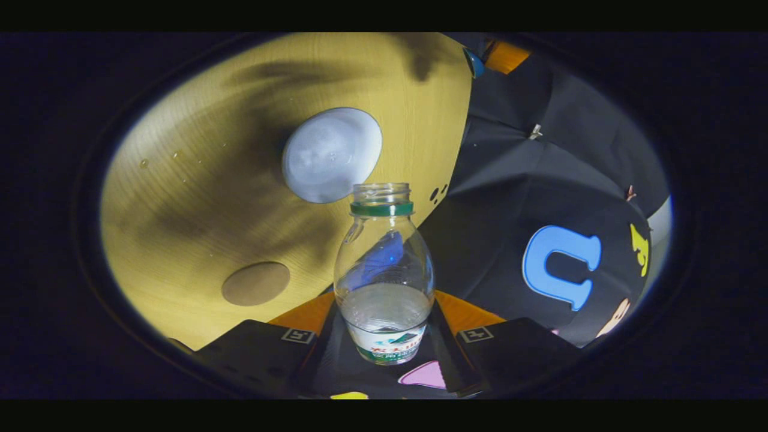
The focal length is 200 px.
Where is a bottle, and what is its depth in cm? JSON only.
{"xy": [382, 273], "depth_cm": 10.0}
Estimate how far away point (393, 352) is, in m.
0.112
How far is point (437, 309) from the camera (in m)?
0.112
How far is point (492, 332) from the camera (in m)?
0.072
